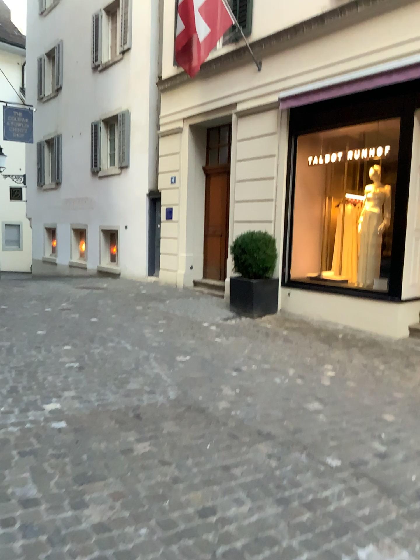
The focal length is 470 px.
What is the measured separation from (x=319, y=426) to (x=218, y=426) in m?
0.75

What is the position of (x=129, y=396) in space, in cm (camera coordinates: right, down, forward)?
(-61, 92, 353)

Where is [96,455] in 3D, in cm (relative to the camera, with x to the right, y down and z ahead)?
(-62, 100, 257)

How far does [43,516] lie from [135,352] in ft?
8.97

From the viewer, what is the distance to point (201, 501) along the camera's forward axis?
2.24 metres

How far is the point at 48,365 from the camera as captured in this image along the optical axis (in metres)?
4.02

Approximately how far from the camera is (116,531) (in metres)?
1.95

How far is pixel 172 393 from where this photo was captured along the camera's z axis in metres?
3.68

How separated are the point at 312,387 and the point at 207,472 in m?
1.90

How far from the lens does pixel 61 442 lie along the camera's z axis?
2682mm

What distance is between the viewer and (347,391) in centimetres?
415

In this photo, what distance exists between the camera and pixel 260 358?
487 cm

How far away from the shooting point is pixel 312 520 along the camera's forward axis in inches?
85.5

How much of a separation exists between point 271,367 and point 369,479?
2.02m

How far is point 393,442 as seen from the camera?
3.17 m

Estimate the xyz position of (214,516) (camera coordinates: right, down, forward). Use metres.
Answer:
(0.02, 1.11, 2.13)
